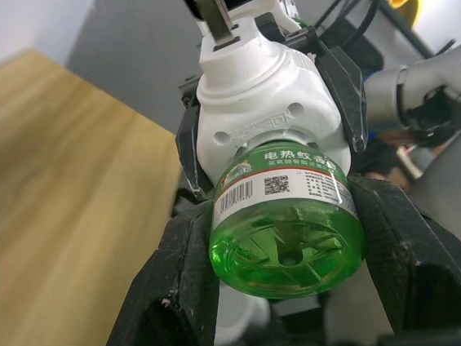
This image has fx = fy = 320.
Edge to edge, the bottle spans 0.037m.
